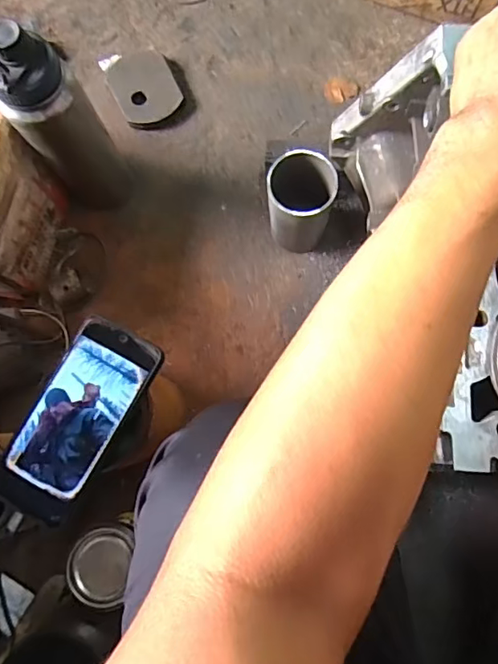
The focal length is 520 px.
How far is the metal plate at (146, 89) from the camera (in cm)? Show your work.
Edge pixels: (115, 54), (152, 128)
Physical span ≈ 11.6 cm
Apparent span = √((152 − 115)² + (128 − 54)²) = 83 px
Depth = focal length × physical span ÷ apparent span = 520 × 11.6 ÷ 83 = 72.7 cm
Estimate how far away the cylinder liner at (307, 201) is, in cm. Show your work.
Edge pixels: (302, 148), (302, 253)
Physical span ≈ 12.8 cm
Apparent span = 253 − 148 = 105 px
Depth = focal length × physical span ÷ apparent span = 520 × 12.8 ÷ 105 = 63.4 cm
